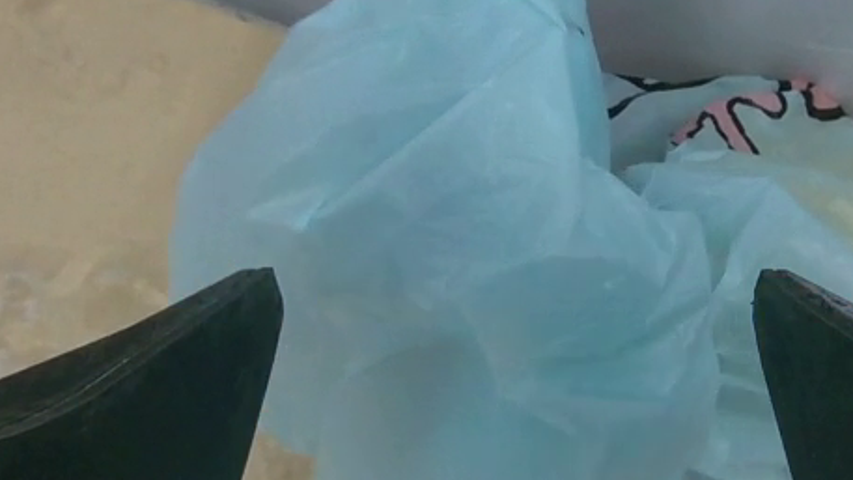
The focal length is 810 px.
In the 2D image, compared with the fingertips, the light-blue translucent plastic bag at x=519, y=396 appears lower.
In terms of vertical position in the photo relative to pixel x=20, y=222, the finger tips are further down.
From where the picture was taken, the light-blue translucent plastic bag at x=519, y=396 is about 0.157 m away.
